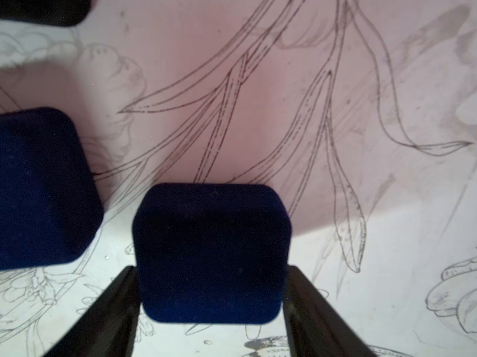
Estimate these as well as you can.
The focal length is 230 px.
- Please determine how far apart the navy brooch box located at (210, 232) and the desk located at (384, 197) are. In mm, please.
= 80
